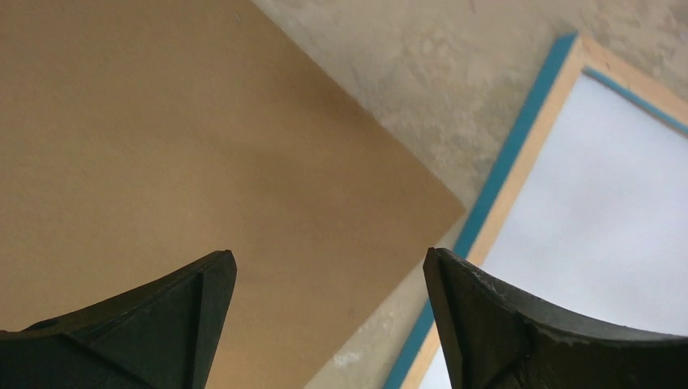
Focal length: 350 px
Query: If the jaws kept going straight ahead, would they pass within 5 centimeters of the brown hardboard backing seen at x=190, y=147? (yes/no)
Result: no
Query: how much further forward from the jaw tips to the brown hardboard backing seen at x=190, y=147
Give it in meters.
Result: 0.080
